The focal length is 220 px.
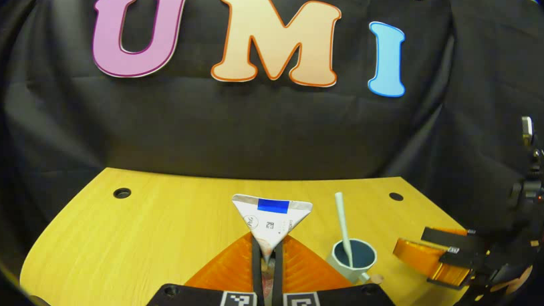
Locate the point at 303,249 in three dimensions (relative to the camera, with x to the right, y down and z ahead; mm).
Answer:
(19, 66, 116)

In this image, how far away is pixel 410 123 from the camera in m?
0.66

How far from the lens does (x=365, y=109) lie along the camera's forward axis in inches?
23.62

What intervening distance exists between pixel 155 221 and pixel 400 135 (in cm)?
80.9

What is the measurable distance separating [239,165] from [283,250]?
518mm

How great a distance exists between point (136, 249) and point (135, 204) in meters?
0.16

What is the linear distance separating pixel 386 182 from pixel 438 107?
421mm

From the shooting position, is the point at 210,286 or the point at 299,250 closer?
the point at 210,286

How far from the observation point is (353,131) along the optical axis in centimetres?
62.9

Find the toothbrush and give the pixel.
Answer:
(342, 220)

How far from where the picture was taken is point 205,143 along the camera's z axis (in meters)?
0.57

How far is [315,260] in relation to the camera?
0.10 meters

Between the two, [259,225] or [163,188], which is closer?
[259,225]

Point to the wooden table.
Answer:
[143, 234]

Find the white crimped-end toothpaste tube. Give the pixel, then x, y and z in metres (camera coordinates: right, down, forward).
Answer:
[270,220], at (-0.001, 0.050, 0.134)

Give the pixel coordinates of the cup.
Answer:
(359,262)

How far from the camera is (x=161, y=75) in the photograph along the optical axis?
0.46 meters

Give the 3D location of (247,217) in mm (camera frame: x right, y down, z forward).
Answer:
(-16, 49, 137)

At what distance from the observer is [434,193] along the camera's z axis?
2.298 feet

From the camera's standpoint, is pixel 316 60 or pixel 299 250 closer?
pixel 299 250

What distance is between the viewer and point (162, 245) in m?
0.33
